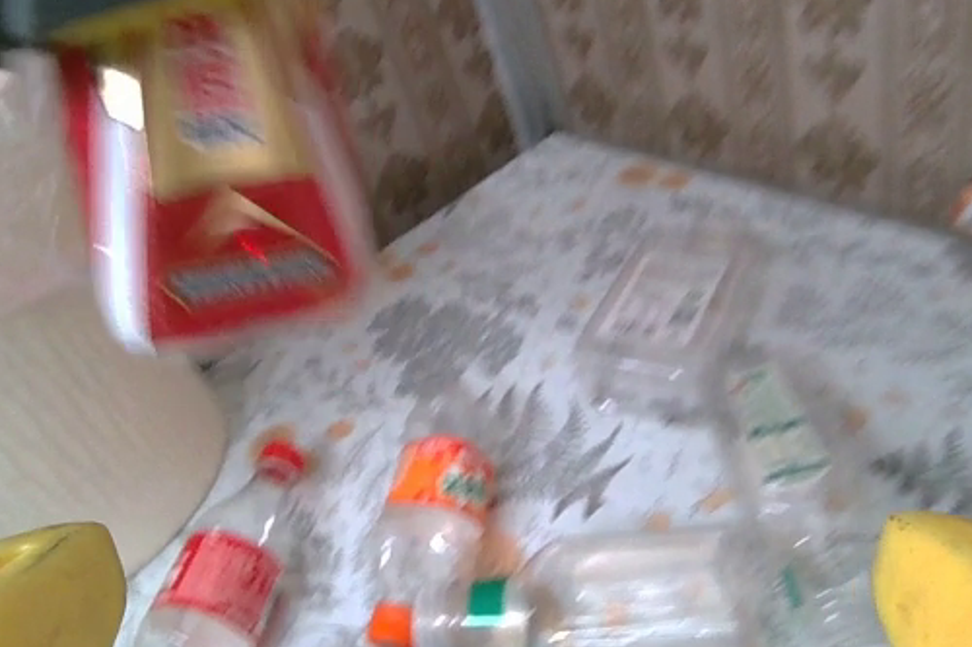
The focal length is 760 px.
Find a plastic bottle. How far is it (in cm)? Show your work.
Pixel: (216, 601)
Edge pixels: (169, 572), (267, 625)
Span in pixels = √((267 − 169)² + (625 − 572)²) = 111 px
Physical span ≈ 6.1 cm
Distance from the camera = focal length × physical span ÷ span in pixels = 760 × 6.1 ÷ 111 = 41.8 cm
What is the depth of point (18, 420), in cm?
40.6
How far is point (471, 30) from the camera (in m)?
0.811
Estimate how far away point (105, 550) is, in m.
0.091
